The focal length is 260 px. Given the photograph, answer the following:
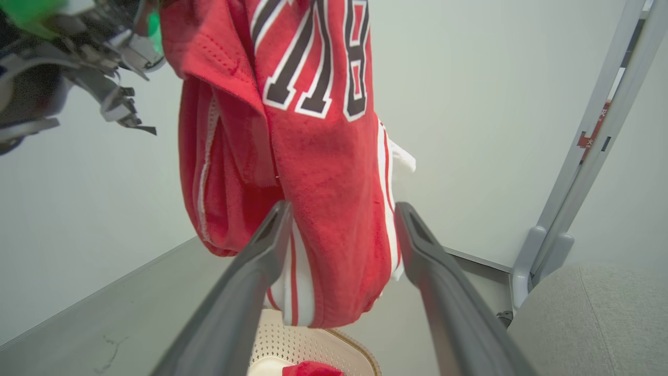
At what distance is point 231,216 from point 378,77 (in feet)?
2.354

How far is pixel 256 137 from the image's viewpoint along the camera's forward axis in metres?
0.107

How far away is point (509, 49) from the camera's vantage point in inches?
22.94

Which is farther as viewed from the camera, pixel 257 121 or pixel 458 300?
pixel 257 121

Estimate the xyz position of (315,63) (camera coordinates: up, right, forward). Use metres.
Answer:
(0.052, -0.007, 0.108)

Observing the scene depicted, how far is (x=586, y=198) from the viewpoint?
607 mm

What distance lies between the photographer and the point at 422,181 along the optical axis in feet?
2.602

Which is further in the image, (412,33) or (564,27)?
(412,33)

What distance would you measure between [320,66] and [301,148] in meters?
0.036

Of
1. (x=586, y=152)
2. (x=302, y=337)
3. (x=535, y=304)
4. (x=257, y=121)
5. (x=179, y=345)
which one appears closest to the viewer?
(x=179, y=345)

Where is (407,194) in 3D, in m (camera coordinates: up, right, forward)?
(-0.025, 0.240, 0.829)

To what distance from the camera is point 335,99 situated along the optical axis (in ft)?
0.366

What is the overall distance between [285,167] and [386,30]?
732 mm

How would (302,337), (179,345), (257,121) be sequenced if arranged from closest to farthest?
(179,345) < (257,121) < (302,337)

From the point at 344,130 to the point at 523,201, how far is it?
76.3 centimetres

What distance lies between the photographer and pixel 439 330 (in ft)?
0.213

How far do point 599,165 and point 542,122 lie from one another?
0.164m

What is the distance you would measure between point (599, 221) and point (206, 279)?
3.525 ft

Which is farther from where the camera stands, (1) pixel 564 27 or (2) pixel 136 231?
(2) pixel 136 231

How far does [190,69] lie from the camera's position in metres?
0.089

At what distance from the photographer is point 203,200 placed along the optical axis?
0.125 m

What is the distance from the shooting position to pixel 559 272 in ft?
1.413

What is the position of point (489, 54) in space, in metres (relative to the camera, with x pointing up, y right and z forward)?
(0.319, 0.378, 0.604)
